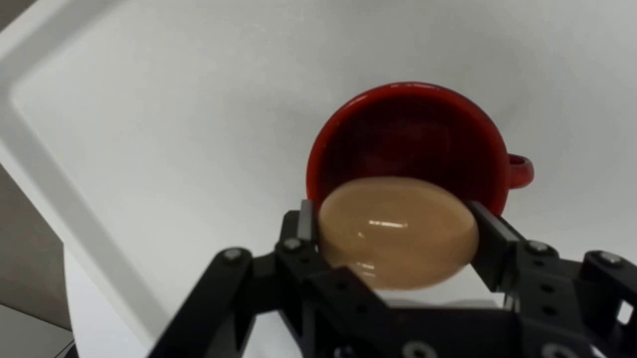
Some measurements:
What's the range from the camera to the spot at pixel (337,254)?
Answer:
14.0 centimeters
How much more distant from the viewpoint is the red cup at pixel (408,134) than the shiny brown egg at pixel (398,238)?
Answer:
8.2 centimeters
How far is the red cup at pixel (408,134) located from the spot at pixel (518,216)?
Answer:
10.3 centimeters
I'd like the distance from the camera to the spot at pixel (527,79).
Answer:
22.7 centimeters
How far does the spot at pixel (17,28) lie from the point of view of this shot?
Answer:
24.8 centimeters
